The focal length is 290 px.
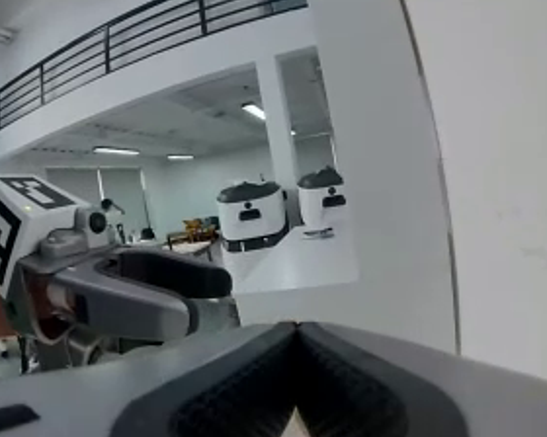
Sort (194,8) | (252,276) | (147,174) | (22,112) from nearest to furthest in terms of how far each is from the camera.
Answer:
(252,276) → (194,8) → (22,112) → (147,174)

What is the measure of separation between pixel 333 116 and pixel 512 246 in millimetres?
491

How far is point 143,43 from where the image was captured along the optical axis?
3.323 metres

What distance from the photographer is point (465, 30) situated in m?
0.359

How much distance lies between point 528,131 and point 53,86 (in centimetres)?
563.5

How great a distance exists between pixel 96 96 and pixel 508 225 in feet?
14.632

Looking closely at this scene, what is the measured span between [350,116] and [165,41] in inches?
142.39

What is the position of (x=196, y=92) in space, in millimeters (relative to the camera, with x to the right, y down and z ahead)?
(-1119, -1773, 3903)

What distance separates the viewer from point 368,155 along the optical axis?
0.689m

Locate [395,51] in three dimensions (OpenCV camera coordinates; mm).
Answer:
(304, -413, 627)

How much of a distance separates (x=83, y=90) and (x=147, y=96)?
3.891 ft

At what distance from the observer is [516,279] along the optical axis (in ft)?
1.219

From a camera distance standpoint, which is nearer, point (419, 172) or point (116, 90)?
point (419, 172)

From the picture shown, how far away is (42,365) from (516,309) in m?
0.598

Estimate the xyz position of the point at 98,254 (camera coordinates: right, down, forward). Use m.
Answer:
(-0.143, 0.032, 0.225)

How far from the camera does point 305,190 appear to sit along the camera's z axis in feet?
7.178

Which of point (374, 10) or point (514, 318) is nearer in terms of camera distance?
point (514, 318)

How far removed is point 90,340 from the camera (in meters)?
0.214

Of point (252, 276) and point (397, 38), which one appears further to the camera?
point (252, 276)

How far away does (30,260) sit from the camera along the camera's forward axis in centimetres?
17.6

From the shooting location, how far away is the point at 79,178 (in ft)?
20.311

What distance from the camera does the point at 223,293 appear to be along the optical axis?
229 millimetres

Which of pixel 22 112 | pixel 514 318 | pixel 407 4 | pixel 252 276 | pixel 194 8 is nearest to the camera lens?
pixel 514 318
